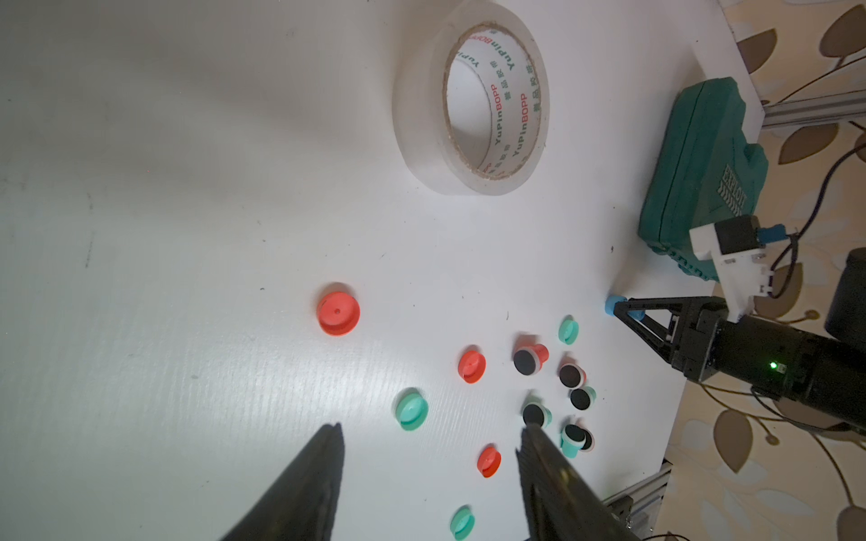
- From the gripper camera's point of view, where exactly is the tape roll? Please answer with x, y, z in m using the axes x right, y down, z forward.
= [0.028, -0.124, 0.222]
